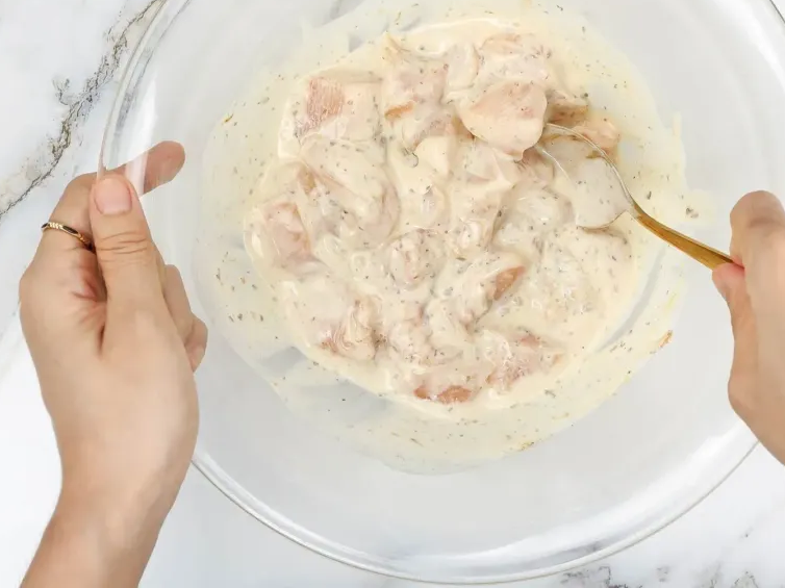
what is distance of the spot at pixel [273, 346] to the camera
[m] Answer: 0.463 m, roughly.
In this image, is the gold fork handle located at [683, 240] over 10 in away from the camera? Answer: Yes.
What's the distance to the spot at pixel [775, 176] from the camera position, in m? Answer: Approximately 0.430 m.
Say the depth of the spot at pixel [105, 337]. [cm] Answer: The depth is 38.0 cm.
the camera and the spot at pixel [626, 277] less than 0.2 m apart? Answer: No.
